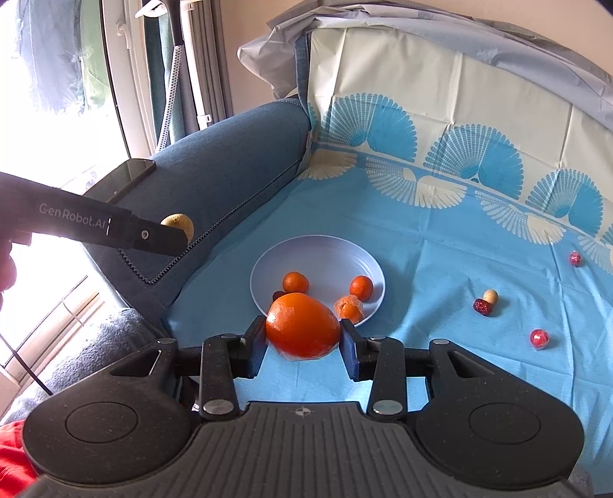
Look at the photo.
The blue cloth near (441,268) is at a depth of 17.9 inches.
Between the large orange near (302,325) and the wrapped tangerine near (349,307), the one lying at greater depth is the wrapped tangerine.
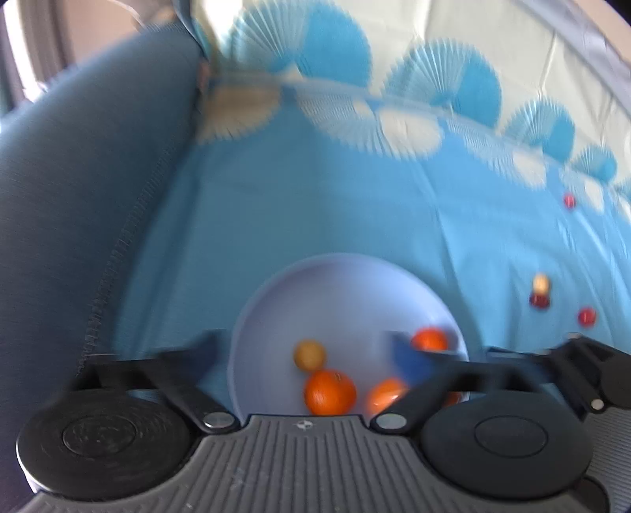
The pale lilac plate near (338,284) is at a depth of 10.2 inches.
Between the orange near (329,392) and the small golden-brown fruit near (310,355), the one lying at greater depth is the small golden-brown fruit.
